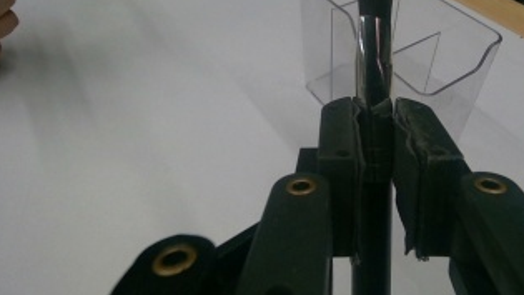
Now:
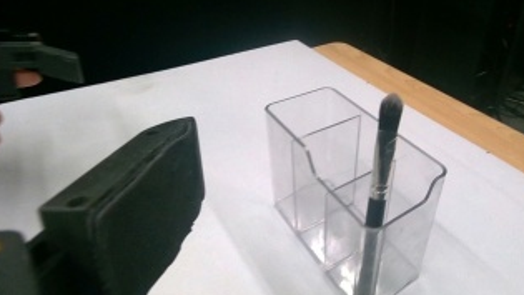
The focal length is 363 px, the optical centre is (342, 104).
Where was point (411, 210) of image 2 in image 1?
[465, 77]
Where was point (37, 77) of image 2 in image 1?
out of view
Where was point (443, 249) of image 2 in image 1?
[477, 126]
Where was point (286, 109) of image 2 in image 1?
out of view
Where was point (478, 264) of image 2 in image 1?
[512, 139]
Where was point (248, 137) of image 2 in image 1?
[271, 22]
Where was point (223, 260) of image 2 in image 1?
[262, 136]
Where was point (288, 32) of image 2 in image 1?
out of view
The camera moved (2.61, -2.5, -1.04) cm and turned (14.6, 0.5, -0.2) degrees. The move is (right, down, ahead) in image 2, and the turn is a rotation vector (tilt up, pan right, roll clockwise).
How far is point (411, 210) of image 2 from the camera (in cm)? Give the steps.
Same point in image 1: (465, 77)
Lens distortion: small
Without the rotation = (465, 77) rotated by (-14.6, -0.5, 0.2) degrees = (463, 171)
Parallax in x = 463 - 411 = 52 px
Pixels from centre = 463 - 342 = 121 px
Depth = (focal length × move right - pixels from centre × move ahead) / parallax = (363 × 2.61 - 121 × (-1.04)) / 52 = (947.43 - (-125.84)) / 52 = 1073.27 / 52 = 20.6 cm
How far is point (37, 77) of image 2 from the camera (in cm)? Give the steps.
Same point in image 1: out of view, so can't triangulate
Depth ≈ 31.2 cm
